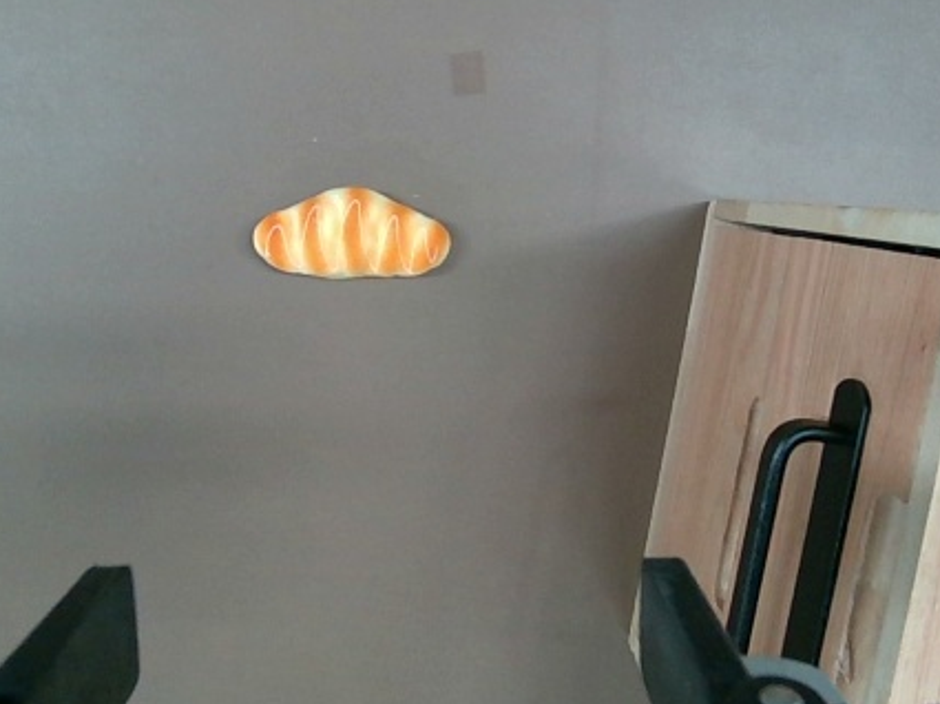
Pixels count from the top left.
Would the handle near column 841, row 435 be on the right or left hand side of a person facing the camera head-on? left
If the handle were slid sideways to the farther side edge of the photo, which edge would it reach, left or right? left
